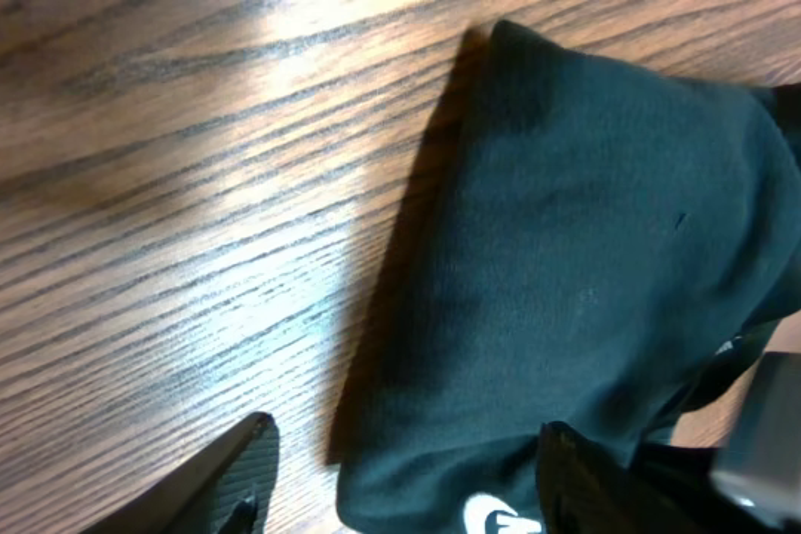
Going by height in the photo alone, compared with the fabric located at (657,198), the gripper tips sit lower.
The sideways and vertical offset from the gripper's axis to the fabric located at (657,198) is 3.0 inches to the right and 1.1 inches up.
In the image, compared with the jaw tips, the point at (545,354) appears higher.
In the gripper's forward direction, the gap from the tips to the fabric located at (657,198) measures 2.7 inches.
